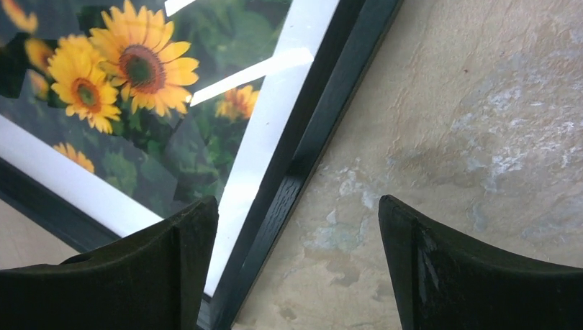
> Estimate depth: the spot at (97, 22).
In this image, the depth of the spot at (97, 22) is roughly 0.190 meters.
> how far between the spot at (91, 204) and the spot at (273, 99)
distance from the spot at (91, 204) to the spot at (273, 99) is roughly 0.195 meters
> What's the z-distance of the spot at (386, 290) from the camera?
Seen from the camera, the spot at (386, 290) lies at a depth of 0.194 meters.
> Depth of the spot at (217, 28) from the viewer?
Looking through the camera, the spot at (217, 28) is about 0.165 meters away.
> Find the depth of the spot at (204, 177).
The range from the camera to the spot at (204, 177) is 0.204 meters.
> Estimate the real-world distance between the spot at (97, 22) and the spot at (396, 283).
Straight-line distance, the spot at (97, 22) to the spot at (396, 283): 0.217 meters.
